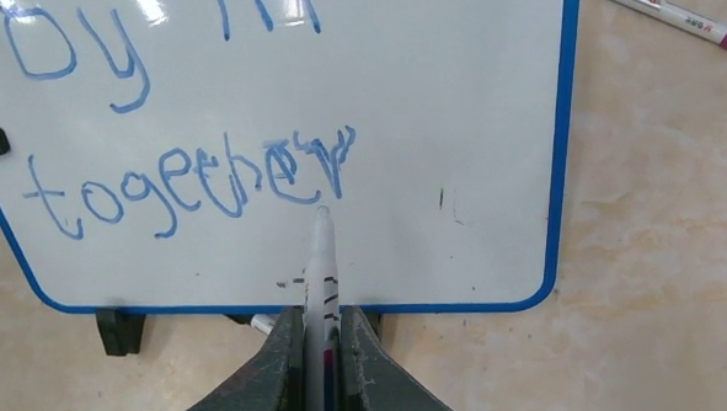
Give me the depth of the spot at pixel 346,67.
Approximately 22.2 centimeters.
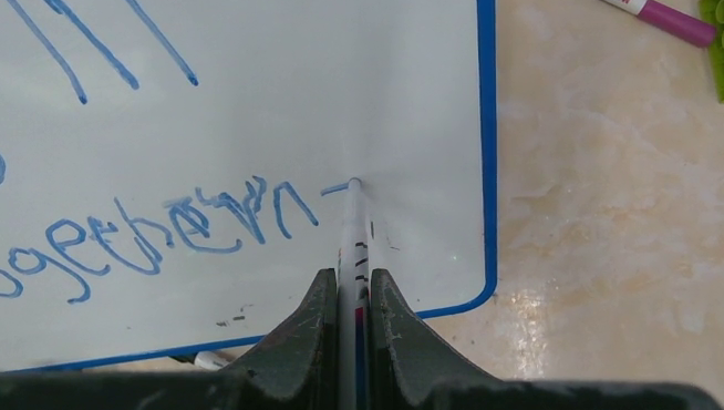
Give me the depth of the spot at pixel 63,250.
Approximately 21.0 centimeters.
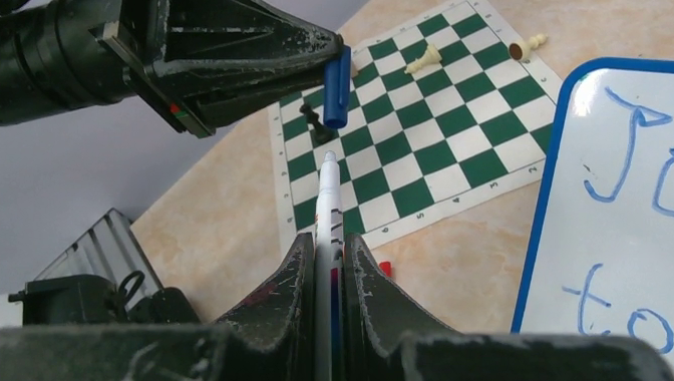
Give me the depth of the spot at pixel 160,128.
Approximately 64.7 centimeters.
